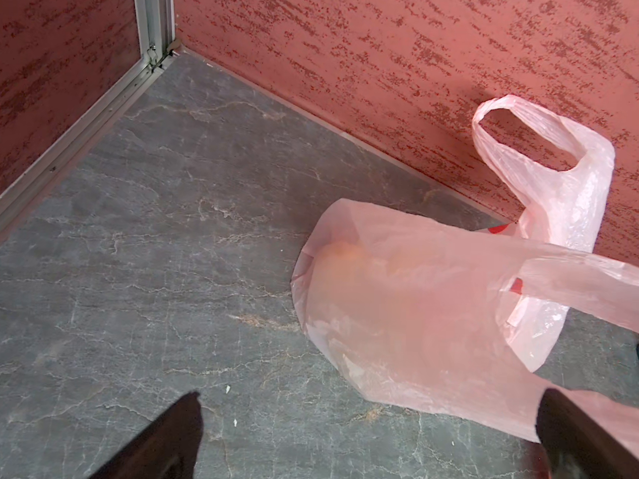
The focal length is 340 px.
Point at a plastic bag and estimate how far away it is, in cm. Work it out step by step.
Pixel: (563, 198)
Opposite edges: (483, 159), (609, 185)
Apparent span = sqrt((609 - 483)^2 + (185 - 159)^2) = 129 px
Actual span: about 12.7 cm
Depth = focal length * actual span / apparent span = 340 * 12.7 / 129 = 33.5 cm
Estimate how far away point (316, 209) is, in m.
0.467
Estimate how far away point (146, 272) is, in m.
0.348
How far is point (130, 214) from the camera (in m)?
0.365
